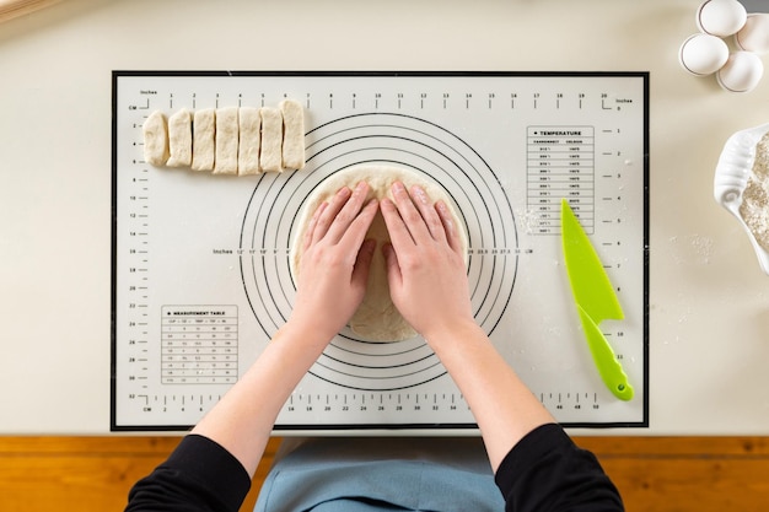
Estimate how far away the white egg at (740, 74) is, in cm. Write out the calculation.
Opposite edges: (716, 73), (763, 73)
Physical size ≈ 5.7 cm
Size in the image = 763 - 716 = 47 px
Focal length ≈ 600 px
Distance from the camera = focal length * physical size / size in the image = 600 * 5.7 / 47 = 72.8 cm
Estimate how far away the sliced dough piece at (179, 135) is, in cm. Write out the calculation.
Opposite edges: (181, 110), (179, 166)
Physical size ≈ 7.0 cm
Size in the image = sqrt((181 - 179)^2 + (166 - 110)^2) = 56 px
Distance from the camera = focal length * physical size / size in the image = 600 * 7.0 / 56 = 75.0 cm
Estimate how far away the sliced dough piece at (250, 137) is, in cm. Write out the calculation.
Opposite edges: (249, 107), (248, 175)
Physical size ≈ 8.4 cm
Size in the image = sqrt((249 - 248)^2 + (175 - 107)^2) = 68 px
Distance from the camera = focal length * physical size / size in the image = 600 * 8.4 / 68 = 74.1 cm
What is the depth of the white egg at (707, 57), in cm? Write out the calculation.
Opposite edges: (678, 55), (729, 55)
Physical size ≈ 6.1 cm
Size in the image = 729 - 678 = 51 px
Distance from the camera = focal length * physical size / size in the image = 600 * 6.1 / 51 = 71.8 cm
